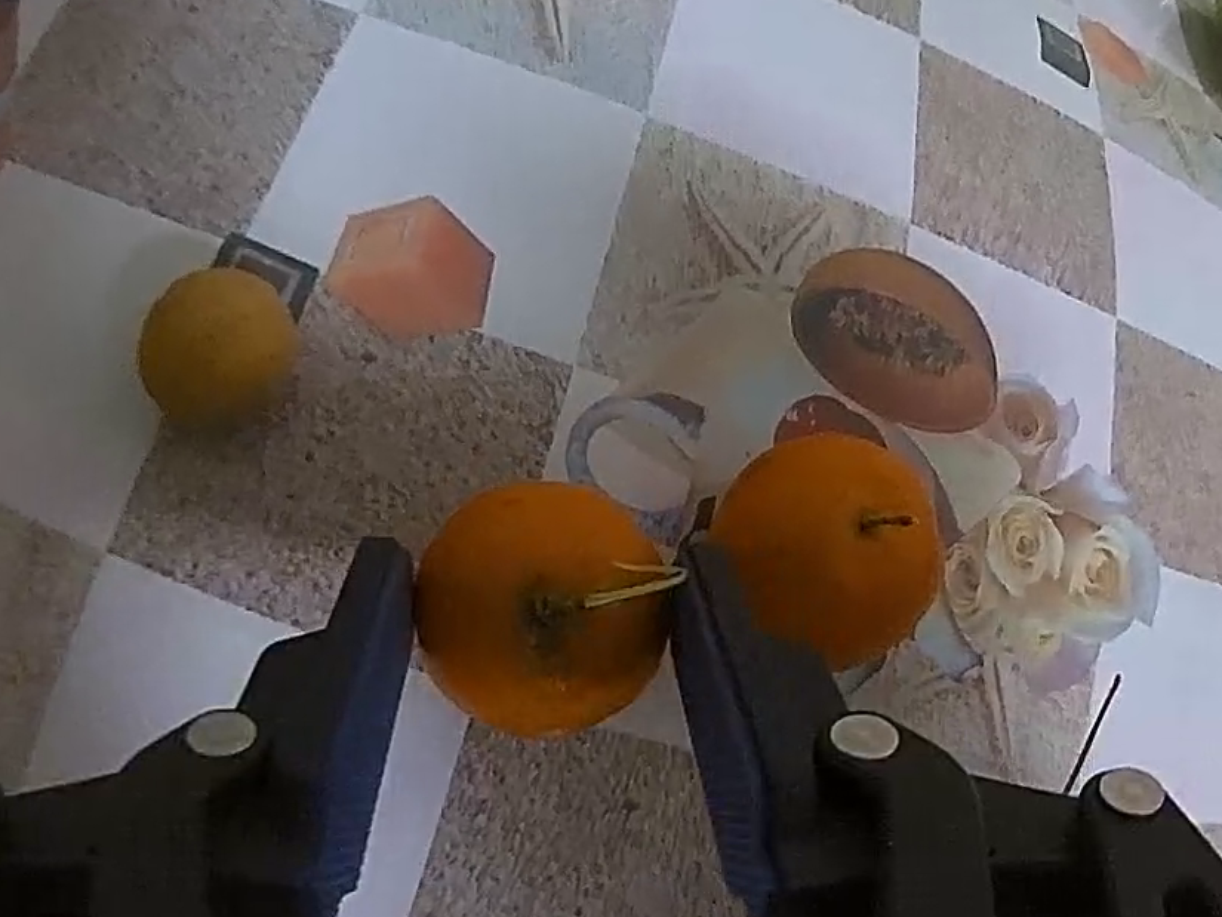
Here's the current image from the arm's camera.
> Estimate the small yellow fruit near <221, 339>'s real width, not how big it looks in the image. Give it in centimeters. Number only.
2.7
